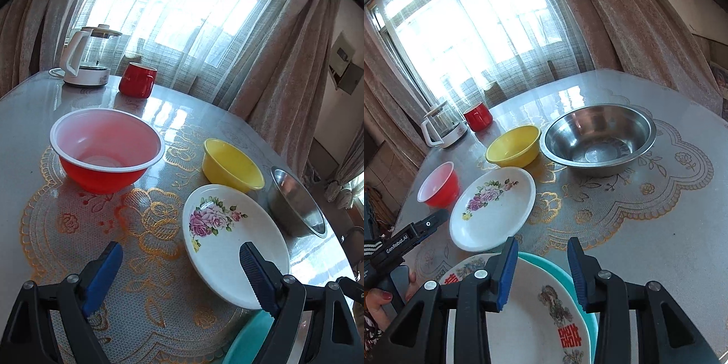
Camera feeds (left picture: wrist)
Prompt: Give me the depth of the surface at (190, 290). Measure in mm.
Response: 128 mm

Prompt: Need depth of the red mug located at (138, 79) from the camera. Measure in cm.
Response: 35.6 cm

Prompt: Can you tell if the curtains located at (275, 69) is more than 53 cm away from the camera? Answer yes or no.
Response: yes

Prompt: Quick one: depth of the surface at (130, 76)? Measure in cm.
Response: 35.3 cm

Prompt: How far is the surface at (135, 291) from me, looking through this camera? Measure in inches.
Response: 4.3 in

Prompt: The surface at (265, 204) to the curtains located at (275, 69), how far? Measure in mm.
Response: 941 mm

